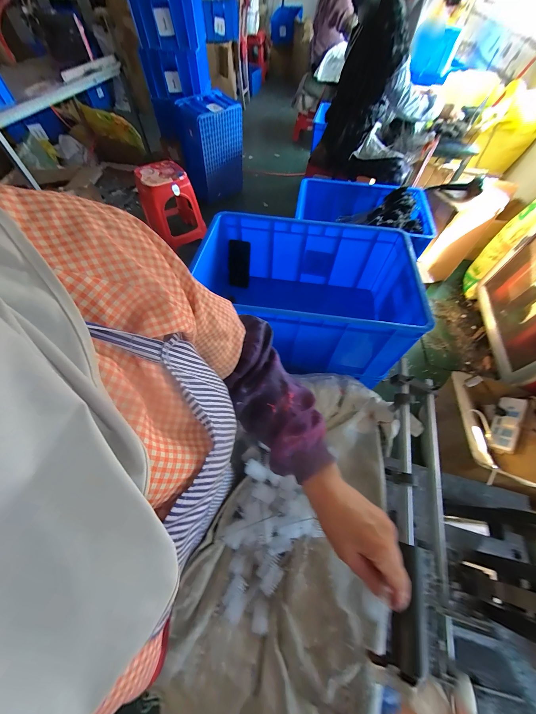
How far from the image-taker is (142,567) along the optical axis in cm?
14.4

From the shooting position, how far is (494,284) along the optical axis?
4.384 feet

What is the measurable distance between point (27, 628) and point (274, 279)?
3.225ft

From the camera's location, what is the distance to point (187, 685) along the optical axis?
1.121 ft

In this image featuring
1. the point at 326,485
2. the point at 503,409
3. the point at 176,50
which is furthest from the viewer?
the point at 176,50

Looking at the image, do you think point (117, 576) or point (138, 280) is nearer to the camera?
point (117, 576)

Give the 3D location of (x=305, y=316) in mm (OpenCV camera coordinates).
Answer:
(89, -95, 567)

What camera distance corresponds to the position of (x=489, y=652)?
35.8 centimetres

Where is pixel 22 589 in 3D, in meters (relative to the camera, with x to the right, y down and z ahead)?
(-0.113, 0.107, 0.111)

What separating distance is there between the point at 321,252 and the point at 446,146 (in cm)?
127.0

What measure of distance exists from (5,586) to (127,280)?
170mm

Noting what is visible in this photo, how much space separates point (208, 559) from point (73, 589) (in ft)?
1.119

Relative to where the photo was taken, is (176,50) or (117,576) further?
(176,50)

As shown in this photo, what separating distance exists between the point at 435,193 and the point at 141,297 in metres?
1.721

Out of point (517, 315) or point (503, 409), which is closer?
point (503, 409)

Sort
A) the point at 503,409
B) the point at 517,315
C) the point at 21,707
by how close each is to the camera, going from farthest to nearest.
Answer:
the point at 517,315 > the point at 503,409 > the point at 21,707

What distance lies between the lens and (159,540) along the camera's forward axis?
0.148 metres

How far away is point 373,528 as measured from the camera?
0.251m

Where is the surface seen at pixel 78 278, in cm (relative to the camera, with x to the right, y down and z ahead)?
(-12.0, -5.0, 15.3)

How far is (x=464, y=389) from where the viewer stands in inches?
42.16

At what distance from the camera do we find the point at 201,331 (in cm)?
25.8

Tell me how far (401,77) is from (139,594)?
186.9cm

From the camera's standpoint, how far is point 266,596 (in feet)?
1.267
